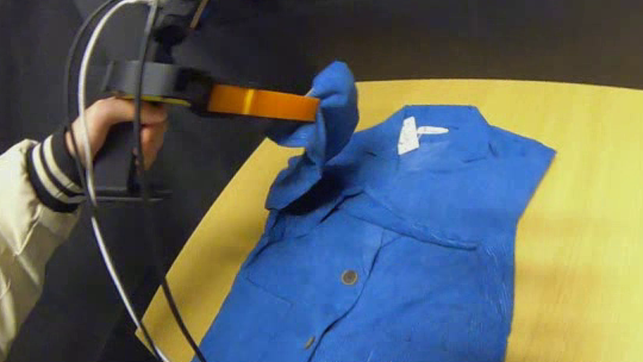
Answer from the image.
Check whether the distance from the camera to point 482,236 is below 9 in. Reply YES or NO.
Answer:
NO
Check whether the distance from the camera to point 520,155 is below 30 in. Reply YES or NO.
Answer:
YES
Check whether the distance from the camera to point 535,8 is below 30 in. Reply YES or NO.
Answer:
YES
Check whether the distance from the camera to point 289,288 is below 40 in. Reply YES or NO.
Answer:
YES
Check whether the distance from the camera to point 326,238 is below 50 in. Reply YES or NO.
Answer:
YES
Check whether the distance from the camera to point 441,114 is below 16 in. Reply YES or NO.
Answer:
NO
